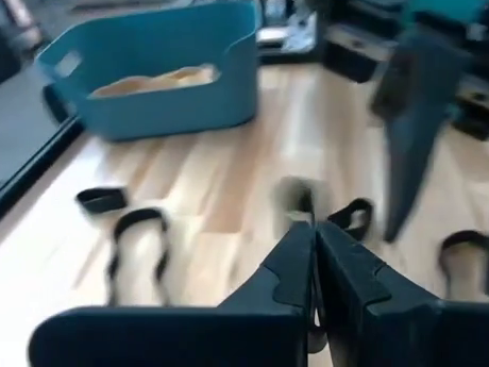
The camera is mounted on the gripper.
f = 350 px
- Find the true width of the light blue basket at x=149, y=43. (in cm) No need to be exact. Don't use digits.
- twenty-five centimetres
